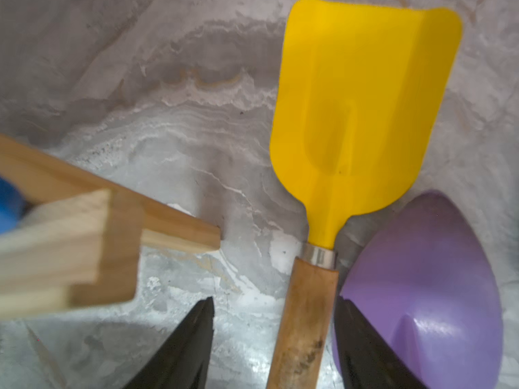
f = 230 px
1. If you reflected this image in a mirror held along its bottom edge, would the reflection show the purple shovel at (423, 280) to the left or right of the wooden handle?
Right
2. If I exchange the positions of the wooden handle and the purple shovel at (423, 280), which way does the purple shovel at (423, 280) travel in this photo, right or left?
Left
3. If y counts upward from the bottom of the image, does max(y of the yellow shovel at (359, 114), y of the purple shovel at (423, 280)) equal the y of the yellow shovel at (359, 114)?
Yes
